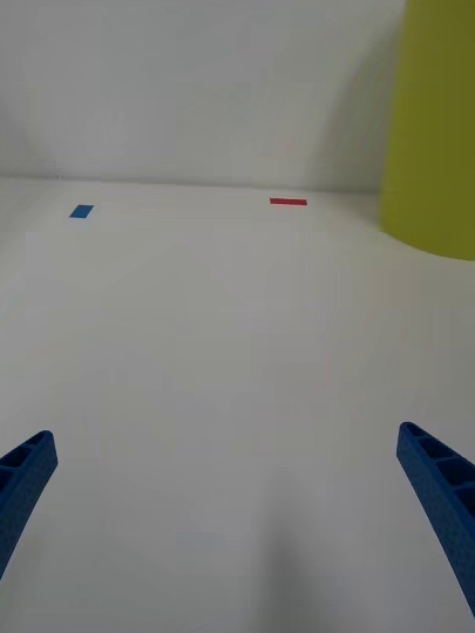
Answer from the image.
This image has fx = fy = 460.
Of the two, the spot at pixel (414, 76) and the spot at pixel (401, 590), which one is farther back? spot at pixel (414, 76)
Could you estimate how far the spot at pixel (428, 608) is from the camera? [cm] A rough figure will do. Number only. 20
Find the depth of the spot at pixel (278, 433). [cm] A rough figure will do. Number only. 28
the spot at pixel (41, 369) further from lens than the spot at pixel (324, 142) nope
Distance of the spot at pixel (428, 608) relative to the spot at pixel (41, 369)? [cm] A rough figure will do. Number only. 26
